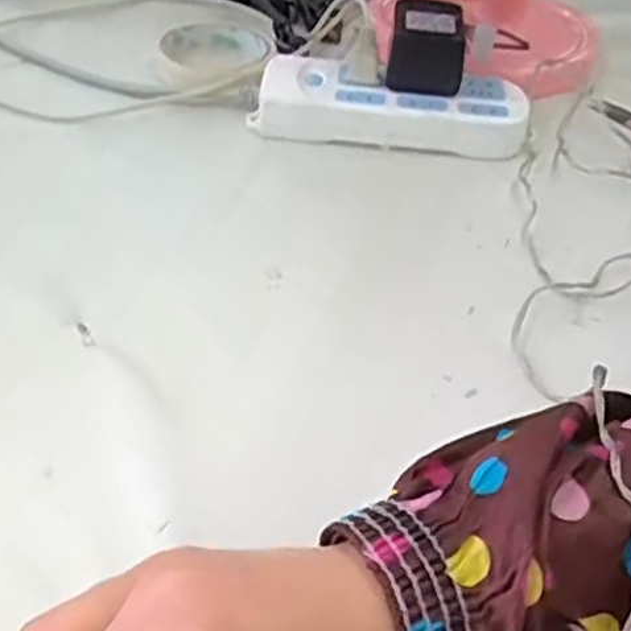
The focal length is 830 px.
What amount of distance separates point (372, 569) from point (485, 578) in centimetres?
3.4

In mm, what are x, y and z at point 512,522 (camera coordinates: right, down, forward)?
(62, 65, 261)

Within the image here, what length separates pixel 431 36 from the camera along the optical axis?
0.549 metres

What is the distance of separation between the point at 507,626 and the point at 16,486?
208 mm

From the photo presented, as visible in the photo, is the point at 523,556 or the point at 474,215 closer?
the point at 523,556

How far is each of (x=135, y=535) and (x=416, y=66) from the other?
1.221 feet

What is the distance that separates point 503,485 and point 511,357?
0.158 meters

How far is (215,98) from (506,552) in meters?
0.432

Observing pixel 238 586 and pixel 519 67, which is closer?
pixel 238 586

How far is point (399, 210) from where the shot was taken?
1.715ft

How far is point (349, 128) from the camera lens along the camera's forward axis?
0.559 m

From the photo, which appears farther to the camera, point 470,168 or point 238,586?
point 470,168

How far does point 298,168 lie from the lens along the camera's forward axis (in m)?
0.548

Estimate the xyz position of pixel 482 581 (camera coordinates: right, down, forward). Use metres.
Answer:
(0.051, 0.081, 0.252)

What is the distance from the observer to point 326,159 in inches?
21.75

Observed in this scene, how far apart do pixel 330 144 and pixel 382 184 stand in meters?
0.054

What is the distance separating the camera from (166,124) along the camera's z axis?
0.567m

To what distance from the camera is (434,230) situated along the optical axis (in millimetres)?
513

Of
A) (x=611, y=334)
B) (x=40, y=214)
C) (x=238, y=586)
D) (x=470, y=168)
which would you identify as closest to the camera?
(x=238, y=586)

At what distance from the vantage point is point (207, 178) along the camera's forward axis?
53.4 centimetres

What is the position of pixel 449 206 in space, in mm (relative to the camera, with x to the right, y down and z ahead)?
(84, -68, 518)

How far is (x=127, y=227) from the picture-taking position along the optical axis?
490 mm

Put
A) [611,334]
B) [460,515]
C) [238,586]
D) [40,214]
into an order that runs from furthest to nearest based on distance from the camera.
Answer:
[40,214], [611,334], [460,515], [238,586]
